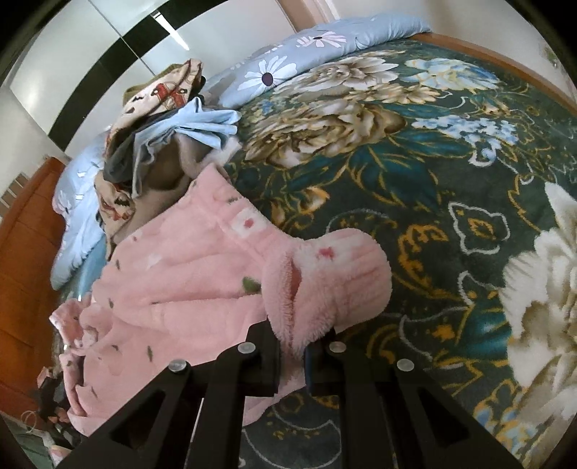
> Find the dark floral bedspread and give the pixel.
415,173
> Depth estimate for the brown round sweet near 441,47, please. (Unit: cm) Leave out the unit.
No brown round sweet in view.
